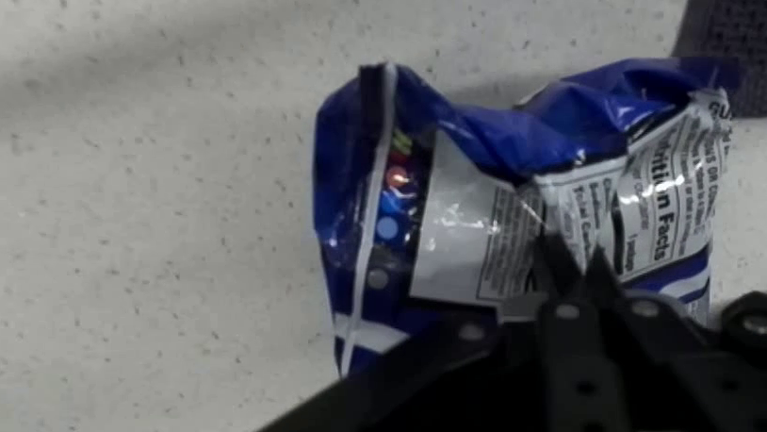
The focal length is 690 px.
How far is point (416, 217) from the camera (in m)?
0.159
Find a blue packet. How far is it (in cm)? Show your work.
Position in the image: (450, 180)
Opposite edges: (313, 219), (712, 213)
Size in pixels = √((712 − 313)² + (219 − 213)²) = 399 px
Actual size ≈ 9.9 cm
Distance from the camera = focal length × actual size ÷ size in pixels = 690 × 9.9 ÷ 399 = 17.1 cm
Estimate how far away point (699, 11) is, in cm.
21.6
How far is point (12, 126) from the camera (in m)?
0.226
